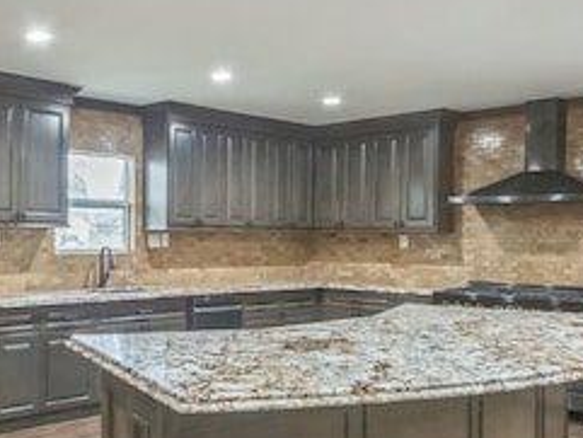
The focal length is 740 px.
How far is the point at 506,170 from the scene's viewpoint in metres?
7.02

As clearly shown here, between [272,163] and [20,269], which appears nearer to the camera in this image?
[20,269]

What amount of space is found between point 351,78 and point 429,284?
2558 mm

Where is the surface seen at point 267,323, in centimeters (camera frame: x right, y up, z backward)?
(-26, -94, -675)

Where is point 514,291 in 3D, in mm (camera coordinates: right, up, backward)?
(1681, -594, -6463)

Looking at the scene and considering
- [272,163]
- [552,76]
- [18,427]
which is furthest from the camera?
[272,163]

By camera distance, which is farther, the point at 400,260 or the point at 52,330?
the point at 400,260

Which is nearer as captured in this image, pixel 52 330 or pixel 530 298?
pixel 52 330

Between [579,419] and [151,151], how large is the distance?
3.84m

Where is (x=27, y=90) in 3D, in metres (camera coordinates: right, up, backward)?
(-1.88, 0.92, -5.04)

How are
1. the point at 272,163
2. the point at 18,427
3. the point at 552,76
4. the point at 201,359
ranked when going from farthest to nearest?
the point at 272,163 → the point at 552,76 → the point at 18,427 → the point at 201,359

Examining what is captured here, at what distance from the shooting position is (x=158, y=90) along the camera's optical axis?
5731 millimetres

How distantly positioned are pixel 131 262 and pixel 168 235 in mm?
476

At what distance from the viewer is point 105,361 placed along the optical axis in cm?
244

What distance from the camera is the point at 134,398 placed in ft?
7.94

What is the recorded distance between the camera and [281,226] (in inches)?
290

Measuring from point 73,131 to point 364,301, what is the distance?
310 cm

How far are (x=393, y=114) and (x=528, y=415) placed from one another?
13.1 ft

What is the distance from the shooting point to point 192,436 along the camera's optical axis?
87.7 inches

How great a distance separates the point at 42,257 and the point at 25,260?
16 cm

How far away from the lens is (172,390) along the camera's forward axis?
1974 millimetres

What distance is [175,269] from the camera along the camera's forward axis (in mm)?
6680

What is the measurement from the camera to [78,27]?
3.95 metres
